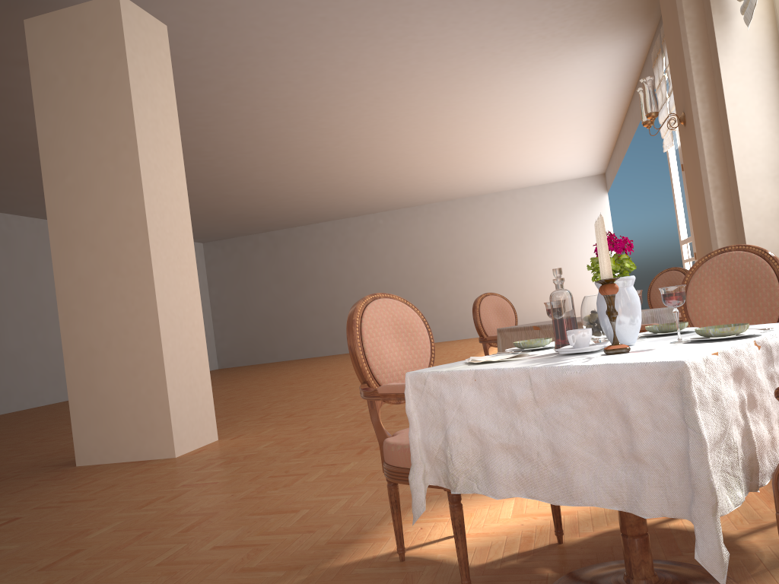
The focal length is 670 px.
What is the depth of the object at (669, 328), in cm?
195.6
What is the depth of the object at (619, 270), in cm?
175.4
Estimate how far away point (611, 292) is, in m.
1.551
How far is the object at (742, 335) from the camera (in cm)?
159.5
